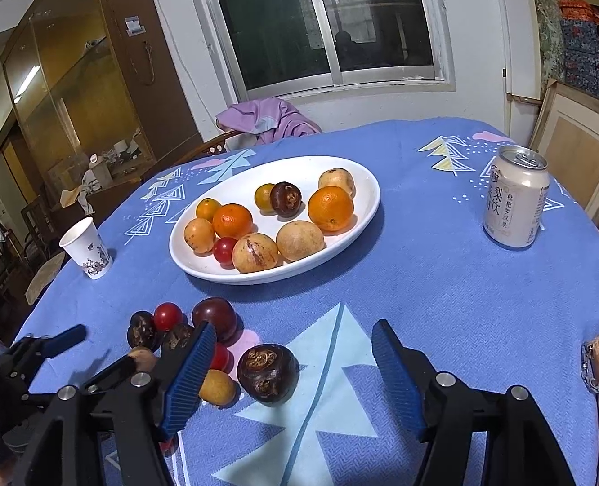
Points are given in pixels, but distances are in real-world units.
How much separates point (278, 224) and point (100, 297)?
28.0 centimetres

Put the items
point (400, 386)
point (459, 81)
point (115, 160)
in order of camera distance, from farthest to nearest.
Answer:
point (115, 160) > point (459, 81) > point (400, 386)

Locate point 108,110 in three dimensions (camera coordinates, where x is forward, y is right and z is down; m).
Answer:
(1.319, -1.223, -0.870)

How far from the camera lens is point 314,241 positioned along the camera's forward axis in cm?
25.4

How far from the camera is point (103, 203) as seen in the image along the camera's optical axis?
114.7cm

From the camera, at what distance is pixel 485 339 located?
0.543 ft

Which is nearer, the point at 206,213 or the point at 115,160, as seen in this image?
the point at 206,213

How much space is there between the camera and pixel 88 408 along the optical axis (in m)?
0.06

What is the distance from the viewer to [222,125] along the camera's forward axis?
1.14 metres

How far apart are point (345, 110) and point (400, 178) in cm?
104.6

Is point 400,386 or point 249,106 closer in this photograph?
point 400,386

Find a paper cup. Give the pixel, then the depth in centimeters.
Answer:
(87, 248), 33.1 centimeters

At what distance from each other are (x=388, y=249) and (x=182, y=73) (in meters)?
1.52

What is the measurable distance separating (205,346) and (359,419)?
0.381ft

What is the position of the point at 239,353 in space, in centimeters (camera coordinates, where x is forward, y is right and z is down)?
(21.3, -4.9, 9.1)

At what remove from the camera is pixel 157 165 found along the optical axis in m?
1.11

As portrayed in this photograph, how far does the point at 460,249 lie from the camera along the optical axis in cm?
24.3

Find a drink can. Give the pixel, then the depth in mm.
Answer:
(516,199), 190 mm

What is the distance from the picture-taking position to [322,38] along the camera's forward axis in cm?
113.0

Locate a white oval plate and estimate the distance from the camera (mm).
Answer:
(365, 190), 317 mm
